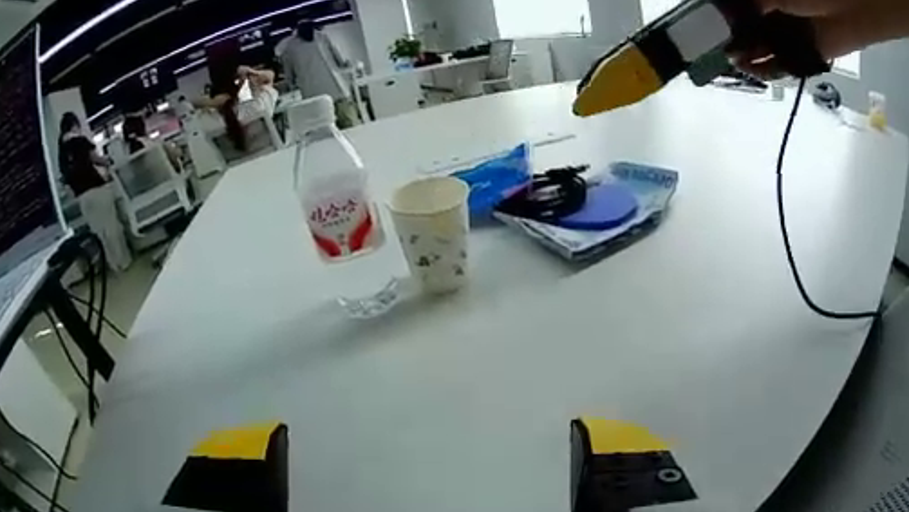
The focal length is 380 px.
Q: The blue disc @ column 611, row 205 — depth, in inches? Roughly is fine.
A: 15 in
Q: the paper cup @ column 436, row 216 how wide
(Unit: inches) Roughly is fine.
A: 2 in
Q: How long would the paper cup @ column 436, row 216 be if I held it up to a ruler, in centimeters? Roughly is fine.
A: 10 cm
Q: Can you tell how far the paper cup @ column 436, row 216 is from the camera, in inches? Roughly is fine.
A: 11 in
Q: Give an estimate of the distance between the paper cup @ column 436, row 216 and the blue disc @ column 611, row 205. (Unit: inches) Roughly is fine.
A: 8 in
